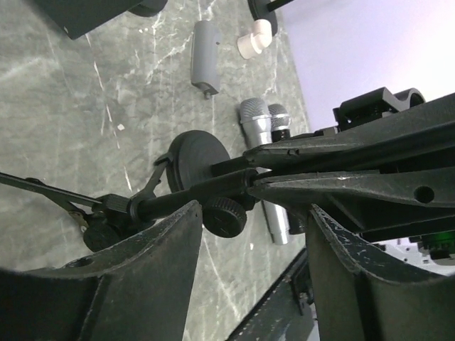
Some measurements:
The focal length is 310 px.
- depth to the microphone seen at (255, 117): 461 mm
